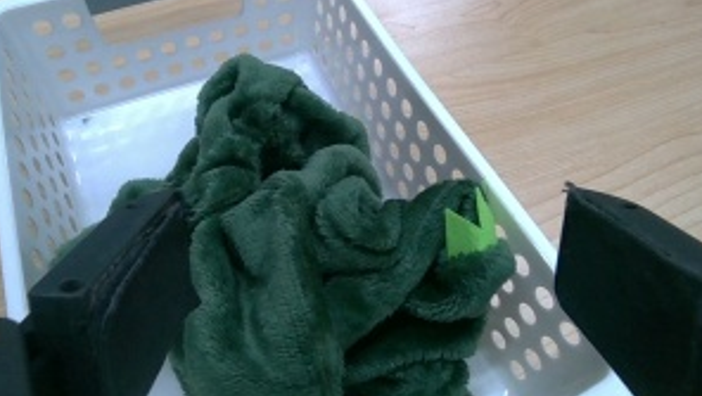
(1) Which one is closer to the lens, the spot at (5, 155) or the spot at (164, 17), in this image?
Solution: the spot at (5, 155)
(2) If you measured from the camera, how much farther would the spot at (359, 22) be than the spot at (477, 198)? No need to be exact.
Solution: approximately 71 mm
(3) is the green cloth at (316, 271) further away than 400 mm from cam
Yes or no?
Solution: no
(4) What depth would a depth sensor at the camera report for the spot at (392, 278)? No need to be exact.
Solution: approximately 172 mm
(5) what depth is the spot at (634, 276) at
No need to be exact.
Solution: approximately 81 mm
